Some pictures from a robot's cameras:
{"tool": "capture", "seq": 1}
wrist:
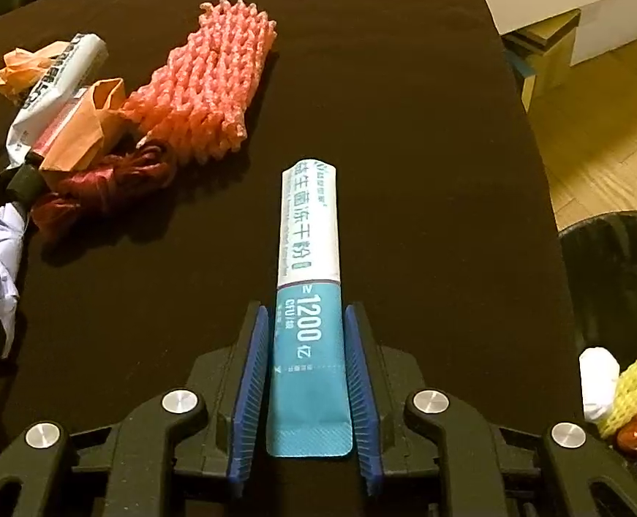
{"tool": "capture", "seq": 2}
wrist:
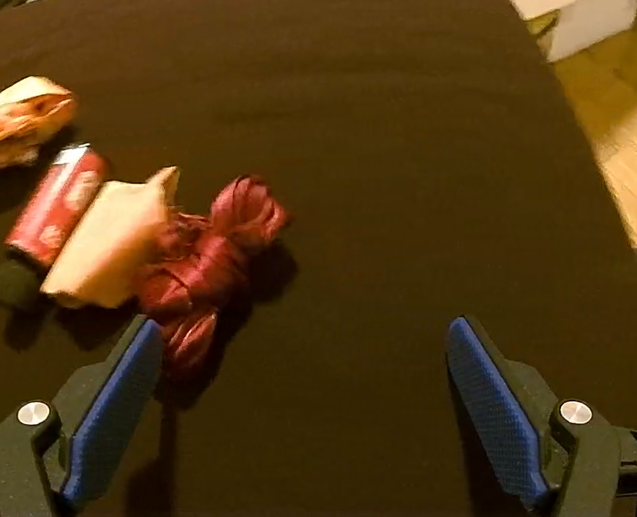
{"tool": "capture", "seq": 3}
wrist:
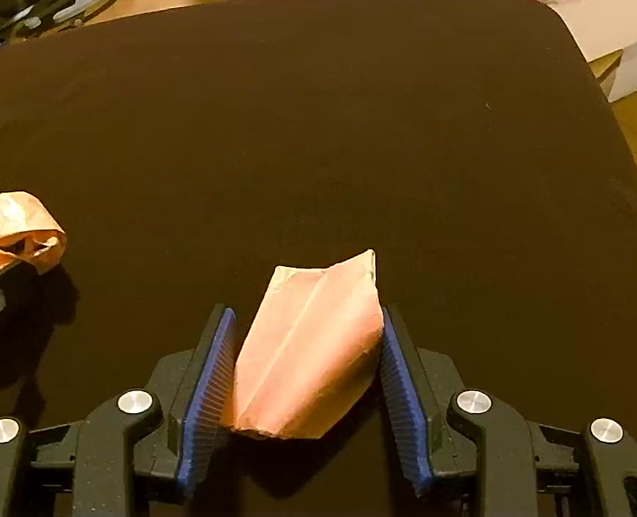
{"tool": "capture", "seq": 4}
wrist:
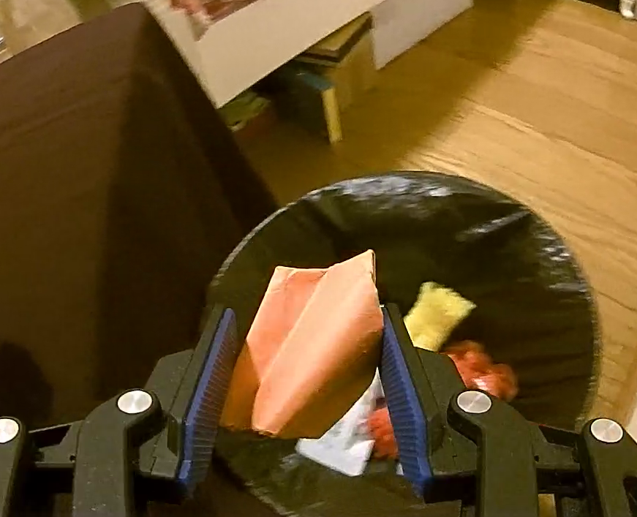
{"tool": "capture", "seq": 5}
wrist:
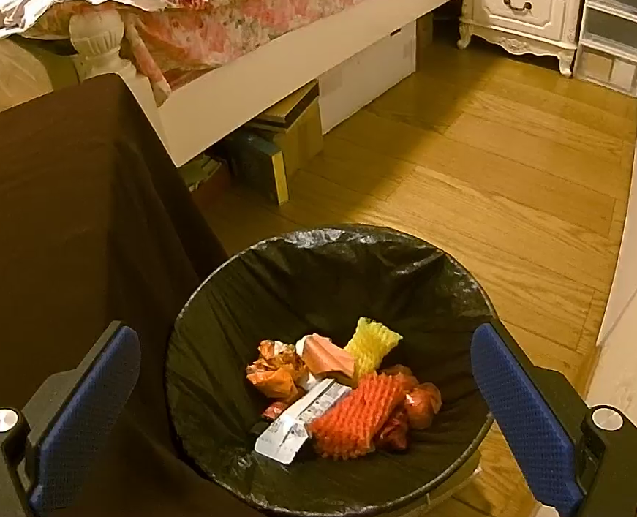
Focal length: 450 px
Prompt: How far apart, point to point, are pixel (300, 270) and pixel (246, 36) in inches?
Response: 26.6

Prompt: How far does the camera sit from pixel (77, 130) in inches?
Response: 14.3

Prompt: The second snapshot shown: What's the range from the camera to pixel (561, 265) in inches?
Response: 5.2

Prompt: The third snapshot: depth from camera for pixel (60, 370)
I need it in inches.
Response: 5.6

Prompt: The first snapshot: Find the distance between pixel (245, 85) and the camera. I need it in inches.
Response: 7.0

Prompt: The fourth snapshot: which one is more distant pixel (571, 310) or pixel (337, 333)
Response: pixel (571, 310)

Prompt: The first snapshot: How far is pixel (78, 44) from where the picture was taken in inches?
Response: 7.8

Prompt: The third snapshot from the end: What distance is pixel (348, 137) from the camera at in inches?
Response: 7.2

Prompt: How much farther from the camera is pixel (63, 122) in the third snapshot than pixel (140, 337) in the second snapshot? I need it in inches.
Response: 4.9

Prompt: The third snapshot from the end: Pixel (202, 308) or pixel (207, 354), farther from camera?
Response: pixel (202, 308)

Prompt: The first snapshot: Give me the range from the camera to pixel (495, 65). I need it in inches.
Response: 7.3

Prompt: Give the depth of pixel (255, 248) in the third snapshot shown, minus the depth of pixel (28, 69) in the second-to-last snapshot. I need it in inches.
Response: -6.7

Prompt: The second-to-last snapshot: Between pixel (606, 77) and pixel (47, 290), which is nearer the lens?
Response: pixel (47, 290)

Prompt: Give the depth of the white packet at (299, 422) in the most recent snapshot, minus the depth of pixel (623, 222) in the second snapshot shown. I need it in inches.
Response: 8.0

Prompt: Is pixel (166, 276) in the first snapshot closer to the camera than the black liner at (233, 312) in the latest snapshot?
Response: Yep

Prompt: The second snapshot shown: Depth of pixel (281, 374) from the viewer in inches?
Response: 5.0

